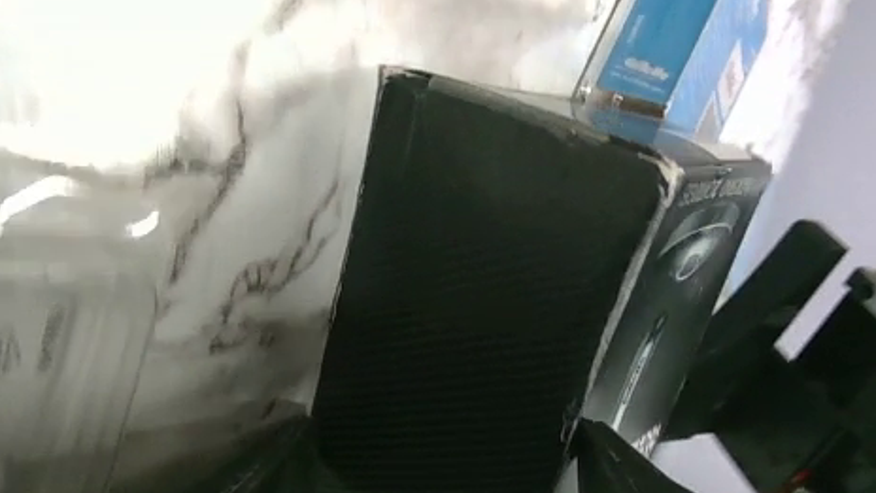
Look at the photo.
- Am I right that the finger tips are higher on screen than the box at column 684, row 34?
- no
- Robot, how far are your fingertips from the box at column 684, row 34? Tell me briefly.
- roughly 13.4 cm
